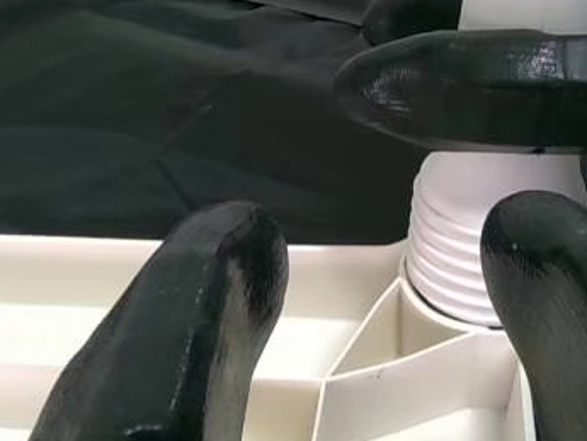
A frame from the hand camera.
1. Depth of the spot at pixel 570,53 from the viewer in mm?
154
2. Of the two, the spot at pixel 557,62 and the spot at pixel 75,145, which is closest to the camera?
spot at pixel 557,62
3. If I'm looking through this camera, how far away is the spot at pixel 387,106 in mm?
176
4. please estimate depth for the spot at pixel 121,211
I need it in mm.
323
5. Estimate, in the real 3D scene, the distance from the spot at pixel 557,62 to the spot at pixel 570,53. I need it in mm.
4
6. Tell me how far it is between the spot at pixel 193,356 and the spot at pixel 75,145. I need it in mm.
332
7. the depth at the spot at pixel 410,431 in mm?
201
